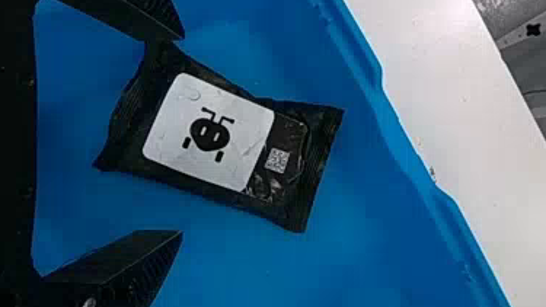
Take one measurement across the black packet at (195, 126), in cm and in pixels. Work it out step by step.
Real size: about 13.2 cm
Edge pixels: (120, 101), (321, 168)
Apparent size = sqrt((321 - 120)^2 + (168 - 101)^2) = 212 px
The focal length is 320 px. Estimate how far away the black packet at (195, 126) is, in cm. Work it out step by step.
Depth = focal length * real size / apparent size = 320 * 13.2 / 212 = 19.9 cm
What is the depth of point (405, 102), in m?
0.279
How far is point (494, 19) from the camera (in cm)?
138.2
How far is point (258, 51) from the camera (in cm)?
24.2
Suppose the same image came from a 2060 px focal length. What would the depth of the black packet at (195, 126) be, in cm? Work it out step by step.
Depth = focal length * real size / apparent size = 2060 * 13.2 / 212 = 128.3 cm
